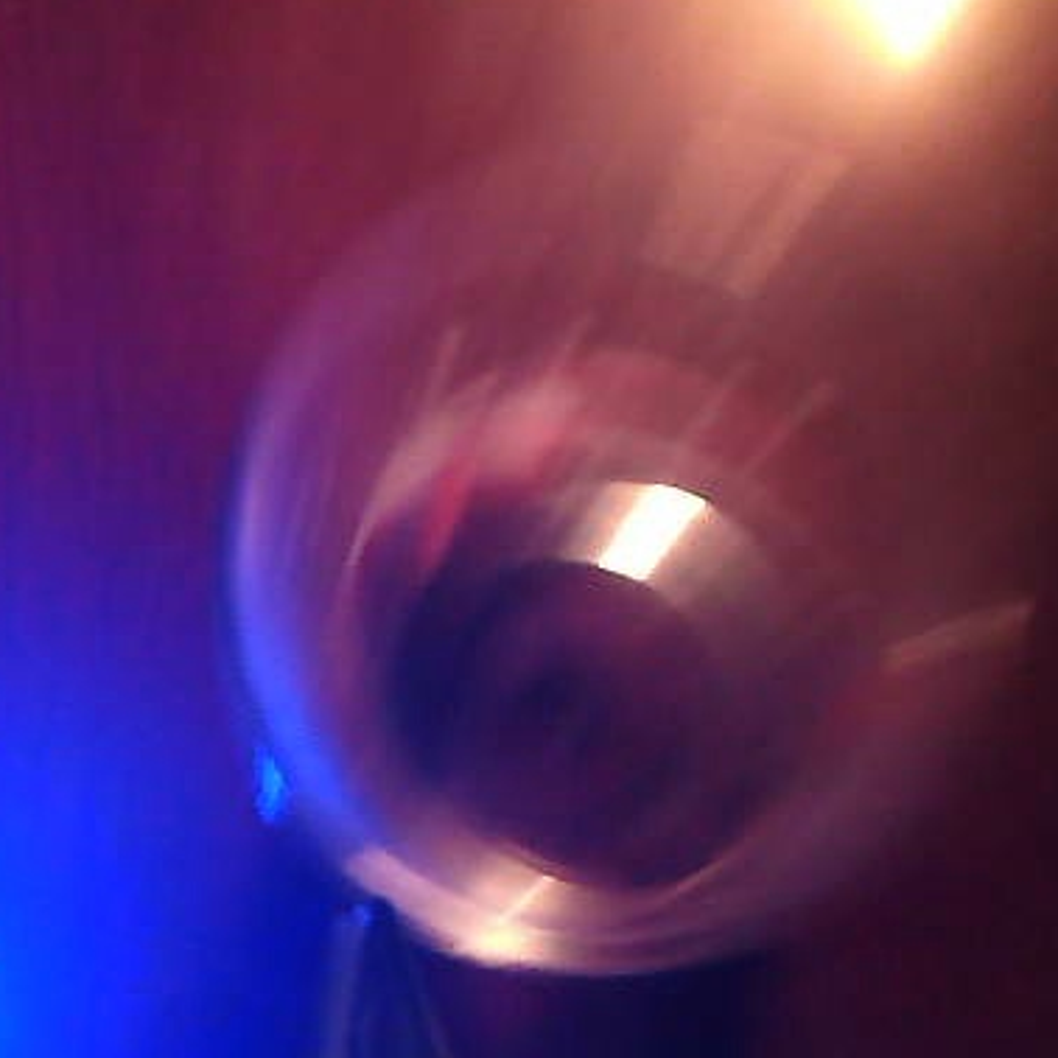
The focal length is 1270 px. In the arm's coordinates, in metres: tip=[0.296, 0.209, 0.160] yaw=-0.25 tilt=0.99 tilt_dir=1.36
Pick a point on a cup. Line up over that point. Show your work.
Cup: pixel (577, 687)
Where the gripper would land: (453, 978)
Gap right in the image: about 0.020 m
Gap up in the image: about 0.044 m
Image right, in the arm's axes = (cos(yaw), sin(yaw)) = (cos(-0.25), sin(-0.25)) = (0.969, -0.247)
Image up, in the arm's axes = (-sin(yaw), cos(yaw)) = (0.247, 0.969)
Move = gap right * image right + gap up * image up = 0.020 * (0.969, -0.247) + 0.044 * (0.247, 0.969) = (0.030, 0.038) m
New position = tip + move = (0.296, 0.209) + (0.030, 0.038) = (0.326, 0.247) m
Distance to move = sqrt(0.030^2 + 0.038^2) = 0.048 m
Lined up before the move (within 0.02 m)? 0.048 >= 0.02, so no
